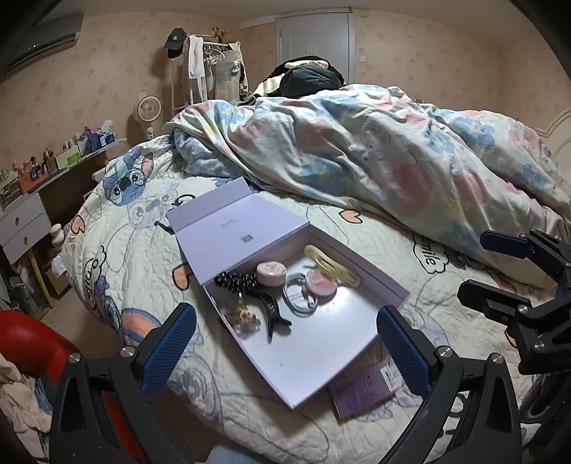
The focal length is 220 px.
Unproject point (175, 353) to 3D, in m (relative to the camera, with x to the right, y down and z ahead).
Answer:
(-0.050, 0.051, 0.082)

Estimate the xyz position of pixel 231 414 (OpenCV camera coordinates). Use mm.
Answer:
(-67, 217, 207)

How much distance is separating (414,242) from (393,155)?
8.15 inches

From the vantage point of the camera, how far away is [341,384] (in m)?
0.23

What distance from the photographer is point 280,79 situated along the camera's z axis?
0.80 meters

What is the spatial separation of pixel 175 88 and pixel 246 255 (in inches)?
77.75

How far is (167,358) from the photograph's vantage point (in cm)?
7.5

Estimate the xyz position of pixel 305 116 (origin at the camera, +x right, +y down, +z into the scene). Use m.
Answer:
(0.060, -0.358, 0.551)

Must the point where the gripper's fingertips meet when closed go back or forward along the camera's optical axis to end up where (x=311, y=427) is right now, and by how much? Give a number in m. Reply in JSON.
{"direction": "forward", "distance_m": 0.066}

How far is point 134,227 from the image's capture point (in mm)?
480

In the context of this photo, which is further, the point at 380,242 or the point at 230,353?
the point at 380,242

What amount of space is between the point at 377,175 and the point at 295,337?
40.0cm

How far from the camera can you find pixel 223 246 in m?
0.38

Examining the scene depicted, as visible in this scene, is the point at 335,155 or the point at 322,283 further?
the point at 335,155

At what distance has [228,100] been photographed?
1534 millimetres

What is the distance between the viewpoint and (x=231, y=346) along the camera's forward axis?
0.29 m

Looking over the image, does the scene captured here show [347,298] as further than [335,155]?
No

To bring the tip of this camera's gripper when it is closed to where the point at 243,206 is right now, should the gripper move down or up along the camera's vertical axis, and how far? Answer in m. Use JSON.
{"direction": "up", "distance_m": 0.118}

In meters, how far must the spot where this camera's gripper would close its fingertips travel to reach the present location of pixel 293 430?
0.21

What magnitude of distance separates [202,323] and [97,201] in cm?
51.7

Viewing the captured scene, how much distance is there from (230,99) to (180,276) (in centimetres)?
172.1

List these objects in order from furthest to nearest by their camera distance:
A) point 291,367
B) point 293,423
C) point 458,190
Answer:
point 458,190, point 291,367, point 293,423

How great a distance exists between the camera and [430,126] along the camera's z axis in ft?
1.44

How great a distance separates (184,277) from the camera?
377 millimetres

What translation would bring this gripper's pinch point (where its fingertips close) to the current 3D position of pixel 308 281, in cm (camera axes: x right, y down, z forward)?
(3.9, 2.8, 21.3)

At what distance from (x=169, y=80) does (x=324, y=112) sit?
1878 mm

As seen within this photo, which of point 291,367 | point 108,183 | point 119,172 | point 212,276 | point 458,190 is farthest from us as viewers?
point 119,172
